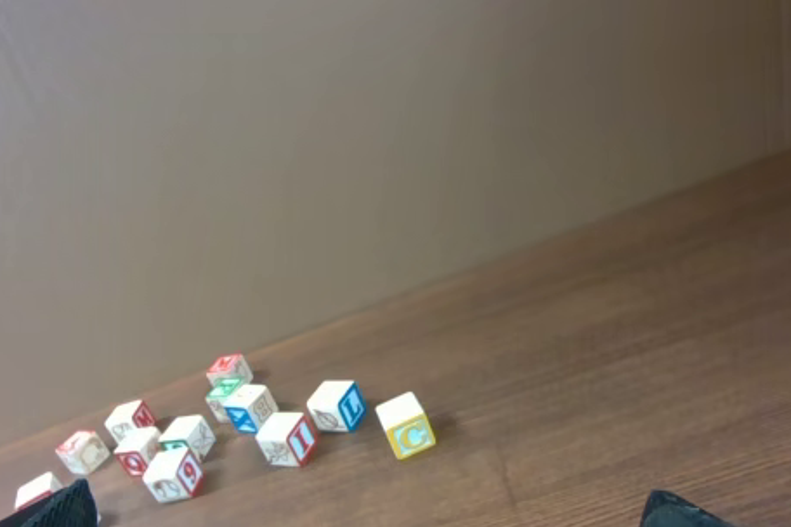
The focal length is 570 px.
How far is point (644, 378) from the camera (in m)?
0.375
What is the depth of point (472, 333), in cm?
50.5
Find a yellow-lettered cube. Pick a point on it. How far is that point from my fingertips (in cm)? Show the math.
Where the fingertips would meet: at (366, 517), depth ≈ 9.5 cm
Yellow-lettered cube: at (401, 425), depth ≈ 38.1 cm
Ahead = object depth - fingertip depth = 38.1 - 9.5 = 28.6 cm
Right of the fingertips ≈ 2.3 cm
Down from the fingertips ≈ 4.3 cm
Distance = √(ahead² + right² + down²) = √(28.6² + 2.3² + 4.3²) = 29.0 cm
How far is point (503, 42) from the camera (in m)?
0.543
